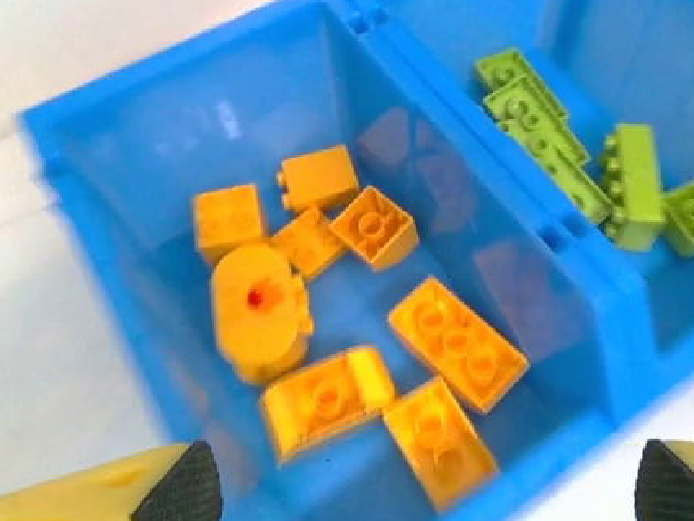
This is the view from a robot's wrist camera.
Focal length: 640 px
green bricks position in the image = x=636, y=180
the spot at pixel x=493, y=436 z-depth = 300 mm
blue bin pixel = x=57, y=136
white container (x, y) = not found
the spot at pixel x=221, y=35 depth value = 293 mm
